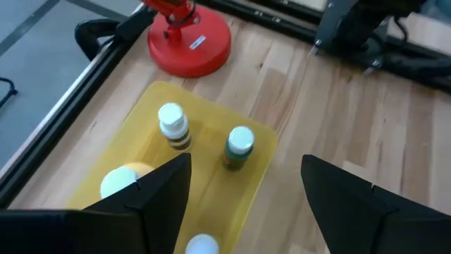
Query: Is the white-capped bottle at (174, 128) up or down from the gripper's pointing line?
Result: down
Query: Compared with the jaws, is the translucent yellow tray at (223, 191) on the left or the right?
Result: left
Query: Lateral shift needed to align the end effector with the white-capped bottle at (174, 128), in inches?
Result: left by 2.8 inches
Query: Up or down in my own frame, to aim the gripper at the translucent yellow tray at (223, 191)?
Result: down
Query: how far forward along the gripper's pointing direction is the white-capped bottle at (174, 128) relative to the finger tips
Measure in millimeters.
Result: 149 millimeters
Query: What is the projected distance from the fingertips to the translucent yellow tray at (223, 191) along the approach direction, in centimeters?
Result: 17.7 centimeters
